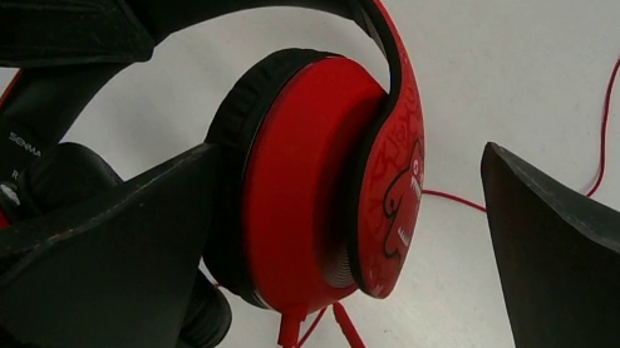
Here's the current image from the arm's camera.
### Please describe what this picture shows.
A pair of red and black headphones with a red cable lies on a pale surface, with dark gripper fingers on either side.

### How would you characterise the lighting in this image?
Rather dim and soft

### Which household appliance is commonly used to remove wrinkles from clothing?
An iron

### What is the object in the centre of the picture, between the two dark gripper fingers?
It is a pair of red and black headphones.

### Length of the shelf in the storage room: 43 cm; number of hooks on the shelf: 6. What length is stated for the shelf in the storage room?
43 cm

